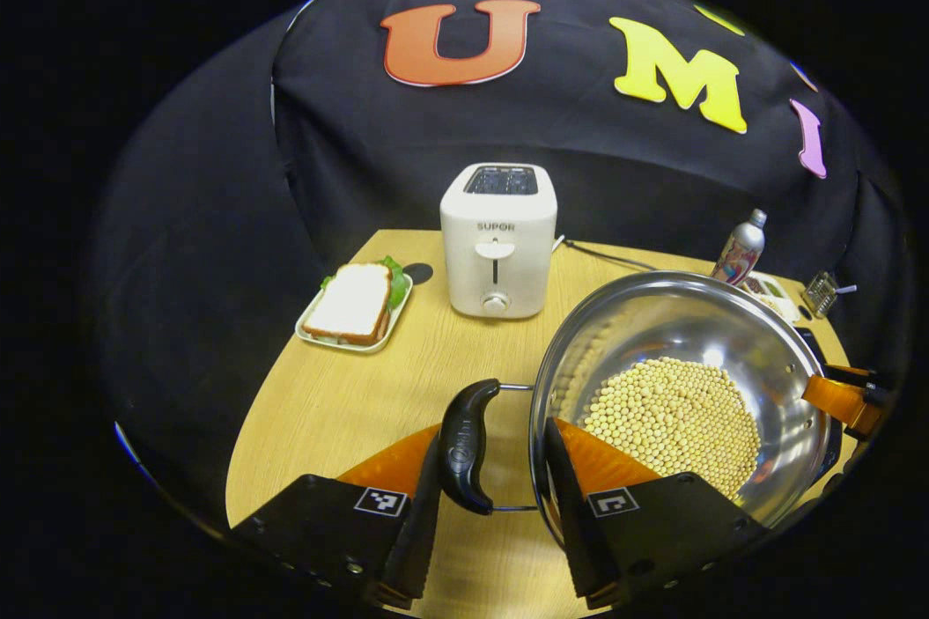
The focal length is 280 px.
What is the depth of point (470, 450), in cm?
11.4
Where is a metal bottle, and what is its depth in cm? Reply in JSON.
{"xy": [744, 246], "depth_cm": 30.2}
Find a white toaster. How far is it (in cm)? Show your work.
Location: (497, 202)
Edges: (444, 240), (553, 240)
Apparent span = 553 - 444 = 109 px
Actual span: about 10.6 cm
Distance from the camera = focal length * actual span / apparent span = 280 * 10.6 / 109 = 27.2 cm
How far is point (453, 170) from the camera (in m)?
0.480
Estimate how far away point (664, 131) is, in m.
0.397
